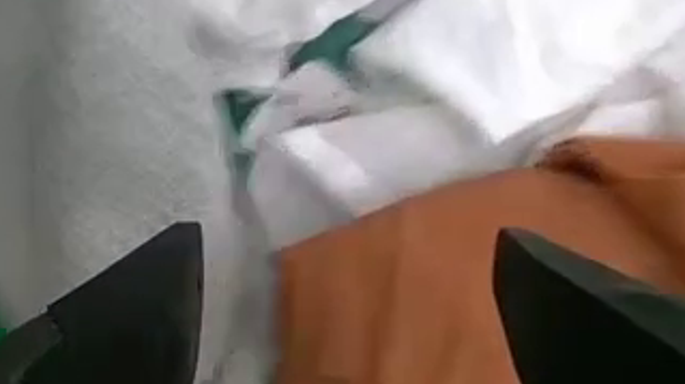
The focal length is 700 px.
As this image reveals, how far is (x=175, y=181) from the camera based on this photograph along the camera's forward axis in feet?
0.79

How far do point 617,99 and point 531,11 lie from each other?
4.8 centimetres

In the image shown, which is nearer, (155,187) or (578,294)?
(578,294)

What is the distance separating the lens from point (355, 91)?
24.8 cm

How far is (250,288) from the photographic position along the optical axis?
0.859 ft

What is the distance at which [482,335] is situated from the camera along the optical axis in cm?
22.2

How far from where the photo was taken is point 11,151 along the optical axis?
0.24 meters

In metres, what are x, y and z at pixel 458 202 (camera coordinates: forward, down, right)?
(0.234, 0.003, 0.038)

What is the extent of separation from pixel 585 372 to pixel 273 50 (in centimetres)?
17.7

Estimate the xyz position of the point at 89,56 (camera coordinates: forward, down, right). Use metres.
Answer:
(0.200, -0.040, -0.076)

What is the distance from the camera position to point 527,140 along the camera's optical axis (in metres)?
0.26

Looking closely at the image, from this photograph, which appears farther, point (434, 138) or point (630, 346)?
point (434, 138)

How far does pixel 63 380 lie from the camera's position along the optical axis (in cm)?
6.0

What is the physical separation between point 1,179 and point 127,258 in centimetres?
19.0

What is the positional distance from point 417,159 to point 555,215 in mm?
50

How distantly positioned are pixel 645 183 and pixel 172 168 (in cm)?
16.0

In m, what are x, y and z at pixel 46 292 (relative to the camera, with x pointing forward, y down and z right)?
(0.257, 0.038, -0.111)

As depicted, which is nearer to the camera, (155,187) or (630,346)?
(630,346)

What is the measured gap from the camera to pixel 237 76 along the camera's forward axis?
0.24 m

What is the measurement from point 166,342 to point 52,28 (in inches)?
6.15

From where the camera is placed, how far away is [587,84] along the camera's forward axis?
0.834 ft
